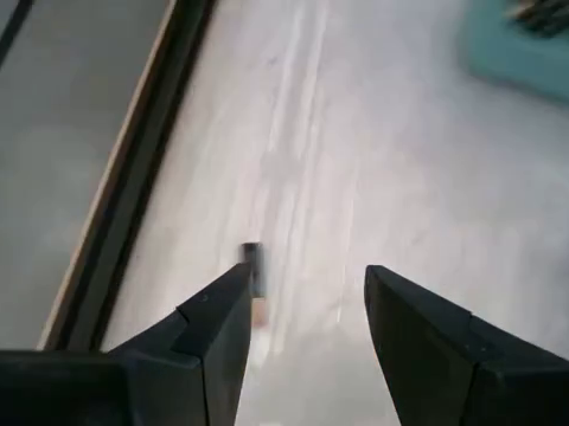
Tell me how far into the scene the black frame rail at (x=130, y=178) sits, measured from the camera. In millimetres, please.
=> about 222 mm
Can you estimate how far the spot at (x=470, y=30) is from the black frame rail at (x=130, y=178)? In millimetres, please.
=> about 219 mm
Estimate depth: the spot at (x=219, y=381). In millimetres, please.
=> about 70 mm
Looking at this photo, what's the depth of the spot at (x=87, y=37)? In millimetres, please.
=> about 1325 mm
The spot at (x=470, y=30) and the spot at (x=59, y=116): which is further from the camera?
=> the spot at (x=59, y=116)
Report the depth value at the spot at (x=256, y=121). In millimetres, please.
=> about 247 mm
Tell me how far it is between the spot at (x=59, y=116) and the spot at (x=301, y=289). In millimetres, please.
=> about 1300 mm
